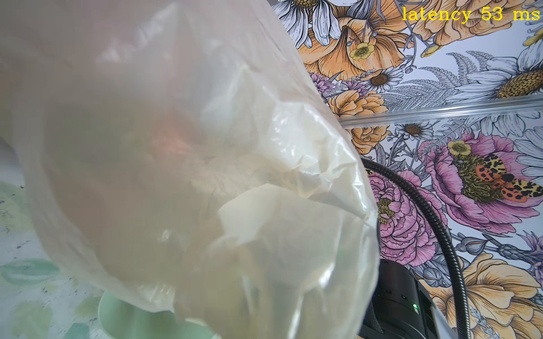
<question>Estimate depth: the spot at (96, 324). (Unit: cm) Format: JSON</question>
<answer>{"estimate_cm": 20.6}</answer>
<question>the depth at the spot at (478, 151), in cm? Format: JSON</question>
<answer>{"estimate_cm": 66.5}</answer>
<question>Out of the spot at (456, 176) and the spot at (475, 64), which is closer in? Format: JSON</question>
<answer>{"estimate": "spot at (475, 64)"}</answer>
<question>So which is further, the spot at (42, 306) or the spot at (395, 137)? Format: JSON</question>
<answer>{"estimate": "spot at (395, 137)"}</answer>
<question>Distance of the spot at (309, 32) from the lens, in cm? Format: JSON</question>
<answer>{"estimate_cm": 55.4}</answer>
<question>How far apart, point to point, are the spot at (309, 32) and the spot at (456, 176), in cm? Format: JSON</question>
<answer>{"estimate_cm": 68.8}</answer>
